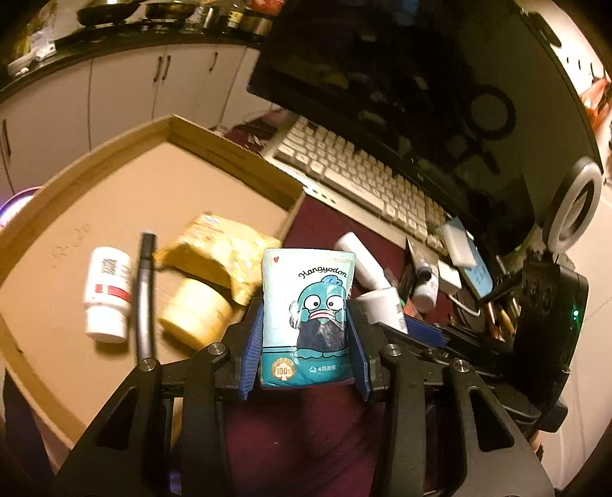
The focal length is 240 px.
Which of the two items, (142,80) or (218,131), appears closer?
(142,80)

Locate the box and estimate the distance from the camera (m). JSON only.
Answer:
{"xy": [230, 153], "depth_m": 0.253}

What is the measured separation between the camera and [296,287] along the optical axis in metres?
0.12

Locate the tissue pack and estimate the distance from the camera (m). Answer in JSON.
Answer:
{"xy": [306, 317], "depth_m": 0.109}

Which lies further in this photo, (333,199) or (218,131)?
(218,131)

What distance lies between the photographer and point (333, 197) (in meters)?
0.33

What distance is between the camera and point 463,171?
0.36 meters

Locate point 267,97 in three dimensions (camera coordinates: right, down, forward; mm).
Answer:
(-62, -272, 352)

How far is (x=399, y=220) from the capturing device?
0.35 meters

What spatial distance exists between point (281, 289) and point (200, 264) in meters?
0.08

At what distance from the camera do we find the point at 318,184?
33.0cm

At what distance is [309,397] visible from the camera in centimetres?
16.3

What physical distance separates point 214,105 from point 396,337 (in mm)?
1707

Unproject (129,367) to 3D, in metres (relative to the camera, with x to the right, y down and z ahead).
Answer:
(-0.114, 0.076, 0.110)

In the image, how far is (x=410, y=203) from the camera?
38.7 centimetres

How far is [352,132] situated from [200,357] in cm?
40.9

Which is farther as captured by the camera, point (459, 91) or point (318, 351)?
point (459, 91)

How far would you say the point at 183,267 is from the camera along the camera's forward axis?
167 mm

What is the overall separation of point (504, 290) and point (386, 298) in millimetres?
301
